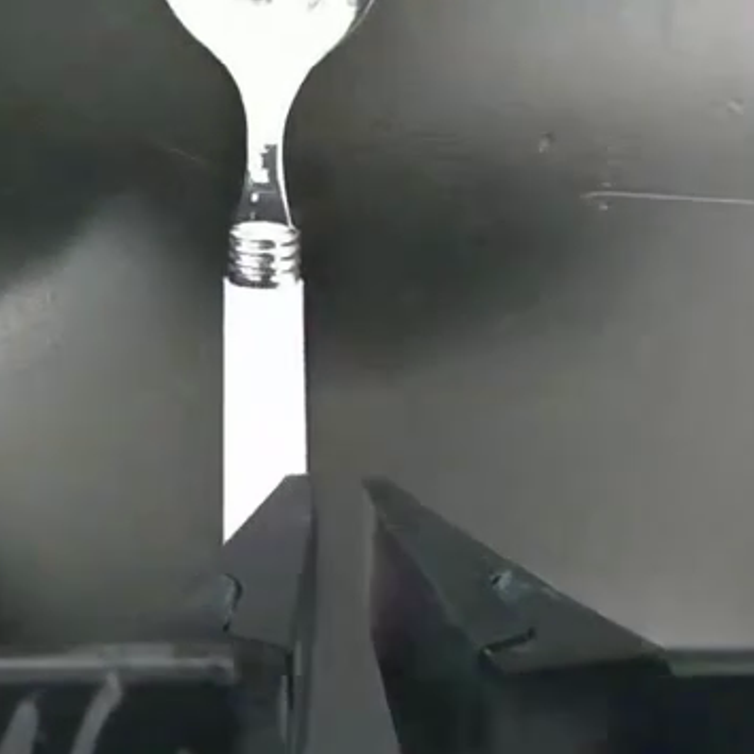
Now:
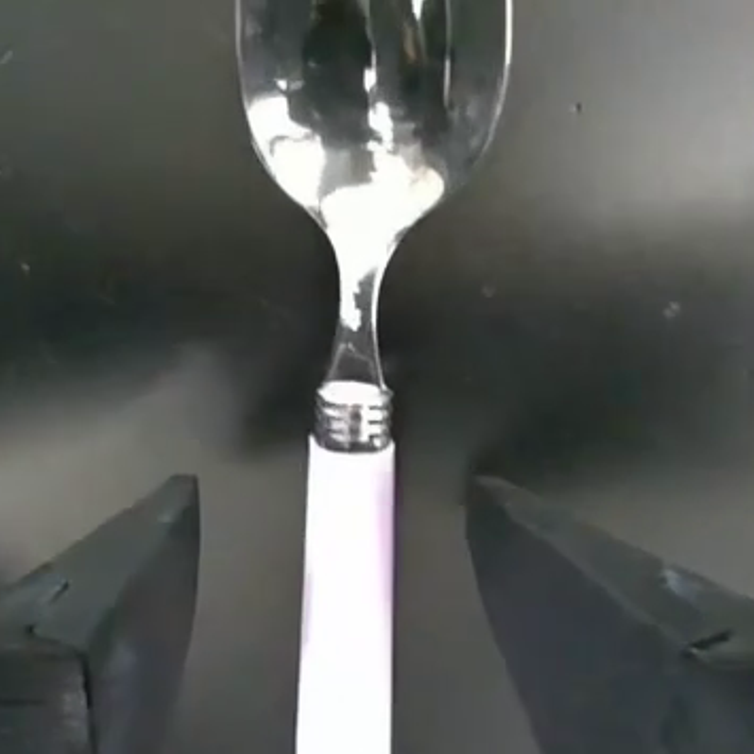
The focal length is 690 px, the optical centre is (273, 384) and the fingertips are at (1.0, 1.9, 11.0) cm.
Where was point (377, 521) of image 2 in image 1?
[288, 351]
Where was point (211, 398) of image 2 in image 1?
[132, 249]
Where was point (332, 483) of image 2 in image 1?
[246, 317]
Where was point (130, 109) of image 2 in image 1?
out of view
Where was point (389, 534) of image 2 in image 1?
[302, 365]
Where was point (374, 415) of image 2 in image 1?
[284, 252]
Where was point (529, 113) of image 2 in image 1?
out of view
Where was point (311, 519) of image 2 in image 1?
[227, 355]
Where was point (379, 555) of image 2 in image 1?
[293, 384]
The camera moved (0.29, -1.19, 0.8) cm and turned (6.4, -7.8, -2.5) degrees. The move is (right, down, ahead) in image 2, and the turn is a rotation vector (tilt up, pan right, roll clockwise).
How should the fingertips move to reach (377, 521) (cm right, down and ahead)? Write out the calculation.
Same point in image 1: (288, 351)
Lens distortion: small
Corrected for the turn = (288, 351) rotated by (-6.4, 7.8, 2.5) degrees = (383, 431)
Parallax in y = 431 - 521 = -90 px
Pixels from centre = 431 - 384 = 47 px
Depth = (focal length * move down - pixels from centre * move ahead) / parallax = (690 * (-1.19) - 47 * 0.8) / (-90) = (-821.1 - 37.6) / (-90) = -858.7 / (-90) = 9.5 cm
Right of the camera = (x - centre x) * depth / focal length = (377 - 273) * 9.5 / 690 = 1.4 cm
Down from the camera = (y - centre y) * depth / focal length = (521 - 384) * 9.5 / 690 = 1.9 cm
From the fingertips = (right, down, depth) - fingertips = (1.4, 1.9, 9.5) - (1.0, 1.9, 11.0) = (0.4, 0.0, -1.5) cm
Between the fingers? yes
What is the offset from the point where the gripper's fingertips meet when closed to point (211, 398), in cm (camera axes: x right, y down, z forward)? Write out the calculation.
Same point in image 1: (132, 249)
Lens distortion: small
Corrected for the turn = (132, 249) rotated by (-6.4, 7.8, 2.5) degrees = (233, 326)
Parallax in y = 326 - 398 = -72 px
Pixels from centre = 326 - 384 = -58 px
Depth = (focal length * move down - pixels from centre * move ahead) / parallax = (690 * (-1.19) - (-58) * 0.8) / (-72) = (-821.1 - (-46.4)) / (-72) = -774.7 / (-72) = 10.8 cm
Right of the camera = (x - centre x) * depth / focal length = (211 - 273) * 10.8 / 690 = -1.0 cm
Down from the camera = (y - centre y) * depth / focal length = (398 - 384) * 10.8 / 690 = 0.2 cm
From the fingertips = (right, down, depth) - fingertips = (-1.0, 0.2, 10.8) - (1.0, 1.9, 11.0) = (-2.0, -1.7, -0.2) cm
Between the fingers? maybe
